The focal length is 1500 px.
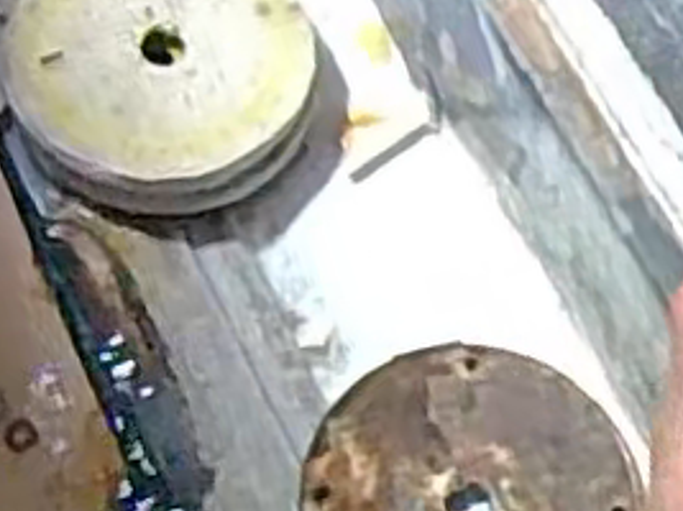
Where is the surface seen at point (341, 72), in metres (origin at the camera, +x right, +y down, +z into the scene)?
(0.000, -0.076, 0.630)

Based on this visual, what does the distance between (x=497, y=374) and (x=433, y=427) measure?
33mm

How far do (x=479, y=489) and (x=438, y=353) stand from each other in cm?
5.4

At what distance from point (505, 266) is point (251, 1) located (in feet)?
0.478

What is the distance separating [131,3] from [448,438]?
21.1cm

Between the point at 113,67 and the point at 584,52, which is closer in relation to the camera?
the point at 584,52

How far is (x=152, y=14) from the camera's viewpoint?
0.594 meters

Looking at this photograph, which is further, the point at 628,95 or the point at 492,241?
the point at 492,241

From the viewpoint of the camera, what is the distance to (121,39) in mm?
590

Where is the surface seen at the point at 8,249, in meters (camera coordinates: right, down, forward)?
(-0.131, -0.003, 0.587)

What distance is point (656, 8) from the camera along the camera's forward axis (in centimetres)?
66.5

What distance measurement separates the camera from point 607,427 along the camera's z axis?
560mm

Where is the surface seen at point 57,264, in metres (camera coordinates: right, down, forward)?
(-0.112, 0.003, 0.588)

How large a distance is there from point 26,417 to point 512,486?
0.600 feet

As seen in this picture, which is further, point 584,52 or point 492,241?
point 492,241

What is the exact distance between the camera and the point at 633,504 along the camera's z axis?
0.548 metres

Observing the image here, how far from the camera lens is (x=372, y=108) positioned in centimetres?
62.5

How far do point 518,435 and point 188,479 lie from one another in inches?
4.87

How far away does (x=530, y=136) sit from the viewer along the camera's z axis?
1.868 ft

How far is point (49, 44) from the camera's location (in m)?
0.586

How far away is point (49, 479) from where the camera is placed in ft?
1.801
